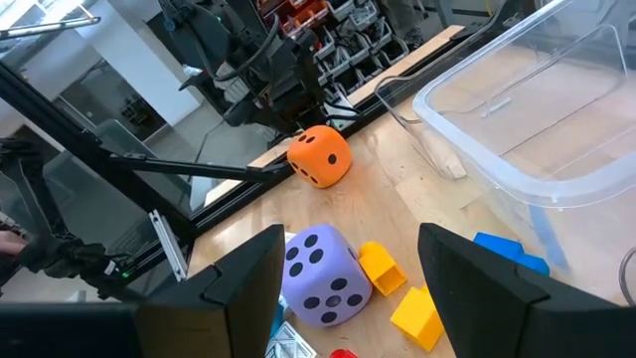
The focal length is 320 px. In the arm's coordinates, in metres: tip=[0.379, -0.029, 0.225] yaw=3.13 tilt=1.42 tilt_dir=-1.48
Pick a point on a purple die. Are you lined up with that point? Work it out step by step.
Purple die: pixel (325, 281)
Going straight down, the gripper lands: below the picture
Offset right in the picture: about -0.098 m
Offset up in the picture: about 0.134 m
Picture right, in the arm's axes = (cos(yaw), sin(yaw)) = (cos(3.13), sin(3.13)) = (-1.000, 0.012)
Picture up, in the arm's axes = (-sin(yaw), cos(yaw)) = (-0.012, -1.000)
Move = offset right * picture right + offset up * picture up = -0.098 * (-1.000, 0.012) + 0.134 * (-0.012, -1.000) = (0.096, -0.135) m
Target = tip + move = (0.379, -0.029) + (0.096, -0.135) = (0.475, -0.164) m
Distance to move = sqrt(0.096^2 + (-0.135)^2) = 0.166 m
Lined up (within 0.02 m)? 0.166 >= 0.02, so no
